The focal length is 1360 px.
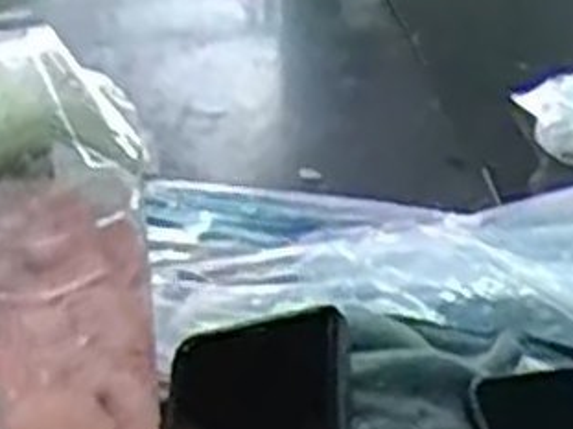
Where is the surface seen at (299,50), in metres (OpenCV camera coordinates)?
(0.012, -0.150, 1.255)

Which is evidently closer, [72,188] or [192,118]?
[72,188]

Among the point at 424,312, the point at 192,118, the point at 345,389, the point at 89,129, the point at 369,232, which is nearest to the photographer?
the point at 89,129

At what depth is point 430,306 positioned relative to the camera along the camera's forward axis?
66.2cm

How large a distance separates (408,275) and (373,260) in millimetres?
23

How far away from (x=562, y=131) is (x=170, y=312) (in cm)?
28.6

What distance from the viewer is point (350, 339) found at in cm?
56.5

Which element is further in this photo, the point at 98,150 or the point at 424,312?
the point at 424,312

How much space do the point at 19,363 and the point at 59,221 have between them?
0.054m

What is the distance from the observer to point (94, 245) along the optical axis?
508 millimetres

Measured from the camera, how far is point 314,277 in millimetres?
688

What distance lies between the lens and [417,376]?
56.4 cm

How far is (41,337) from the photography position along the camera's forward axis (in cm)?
48.9

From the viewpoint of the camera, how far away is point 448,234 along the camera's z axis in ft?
2.344

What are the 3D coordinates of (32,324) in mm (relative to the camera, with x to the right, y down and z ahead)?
(-91, 40, 486)

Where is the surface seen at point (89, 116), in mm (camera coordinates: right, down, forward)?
(-68, -33, 471)

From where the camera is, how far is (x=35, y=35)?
0.478 metres

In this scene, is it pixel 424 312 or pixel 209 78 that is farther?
pixel 209 78

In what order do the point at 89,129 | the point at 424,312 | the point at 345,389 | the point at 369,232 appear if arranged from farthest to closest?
the point at 369,232, the point at 424,312, the point at 345,389, the point at 89,129

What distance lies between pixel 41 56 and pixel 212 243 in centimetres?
28.7

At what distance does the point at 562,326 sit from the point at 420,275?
75 mm

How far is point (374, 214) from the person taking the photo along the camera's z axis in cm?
77.5

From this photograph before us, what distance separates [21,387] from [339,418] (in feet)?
0.402
